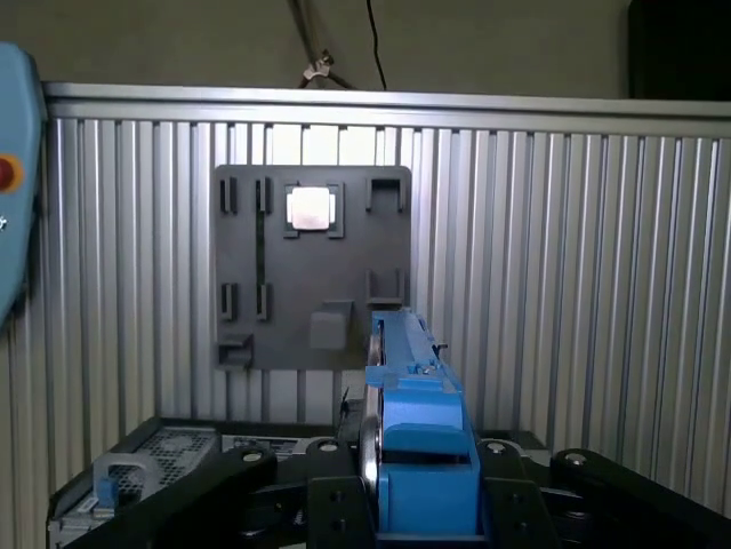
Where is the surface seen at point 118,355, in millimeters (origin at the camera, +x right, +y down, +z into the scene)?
(-266, 80, 485)

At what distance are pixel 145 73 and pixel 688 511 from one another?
1.505 metres

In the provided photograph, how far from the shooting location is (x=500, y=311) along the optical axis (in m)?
0.486

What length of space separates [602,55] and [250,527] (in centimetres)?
152.5

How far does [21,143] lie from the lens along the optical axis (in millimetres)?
433

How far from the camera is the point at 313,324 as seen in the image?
13.49 inches

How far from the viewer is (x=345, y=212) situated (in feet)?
1.545

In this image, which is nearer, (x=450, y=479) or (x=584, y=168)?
(x=450, y=479)

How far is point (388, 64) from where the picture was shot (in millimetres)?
1264

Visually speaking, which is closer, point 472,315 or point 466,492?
point 466,492

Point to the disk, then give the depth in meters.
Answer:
(371,440), 0.117 meters

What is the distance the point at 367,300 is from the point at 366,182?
0.120 m

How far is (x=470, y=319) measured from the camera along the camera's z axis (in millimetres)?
486

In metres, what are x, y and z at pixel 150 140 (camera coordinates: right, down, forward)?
(-0.226, -0.148, 0.473)

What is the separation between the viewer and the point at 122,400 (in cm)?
48.7

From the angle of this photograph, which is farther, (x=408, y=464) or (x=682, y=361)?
(x=682, y=361)

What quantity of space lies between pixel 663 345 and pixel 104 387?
609 mm

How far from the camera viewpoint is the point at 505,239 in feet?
1.588
